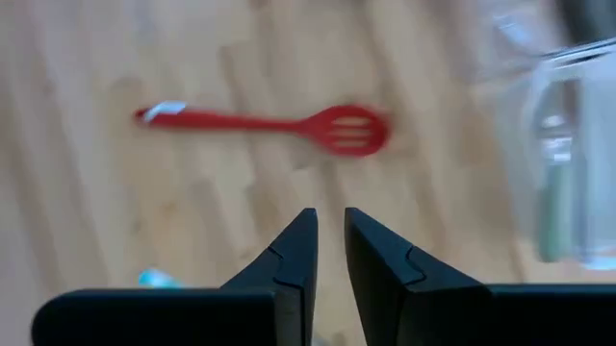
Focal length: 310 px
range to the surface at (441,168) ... 35.4 centimetres
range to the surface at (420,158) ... 35.3 centimetres
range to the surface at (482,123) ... 35.9 centimetres
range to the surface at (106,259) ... 32.8 centimetres
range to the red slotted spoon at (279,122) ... 33.2 centimetres
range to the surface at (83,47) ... 33.3 centimetres
